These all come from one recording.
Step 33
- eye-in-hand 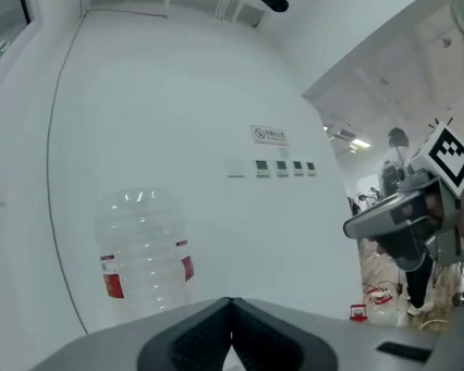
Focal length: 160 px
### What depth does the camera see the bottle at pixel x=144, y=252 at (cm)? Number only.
31.1

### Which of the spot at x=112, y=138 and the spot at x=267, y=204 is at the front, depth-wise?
spot at x=112, y=138

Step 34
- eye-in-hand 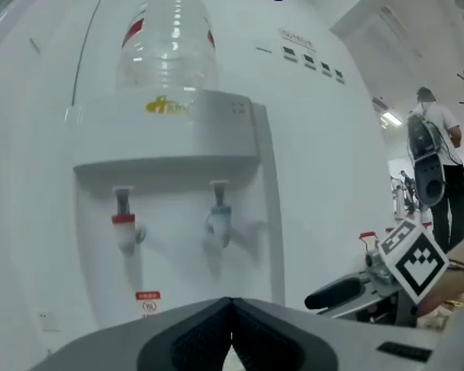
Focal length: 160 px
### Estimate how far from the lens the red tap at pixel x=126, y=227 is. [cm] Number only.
14.8

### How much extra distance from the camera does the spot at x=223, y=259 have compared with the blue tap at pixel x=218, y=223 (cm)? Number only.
3.9

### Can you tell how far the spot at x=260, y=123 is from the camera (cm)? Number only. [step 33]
98.9

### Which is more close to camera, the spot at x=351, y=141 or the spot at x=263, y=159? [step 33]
spot at x=263, y=159

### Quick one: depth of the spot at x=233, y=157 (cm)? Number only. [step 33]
81.8

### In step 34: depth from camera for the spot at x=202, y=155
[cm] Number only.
20.7

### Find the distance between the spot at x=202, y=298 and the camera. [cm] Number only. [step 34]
19.8

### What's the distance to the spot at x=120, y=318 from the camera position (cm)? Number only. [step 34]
15.1

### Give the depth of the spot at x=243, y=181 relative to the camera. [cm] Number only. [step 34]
24.3

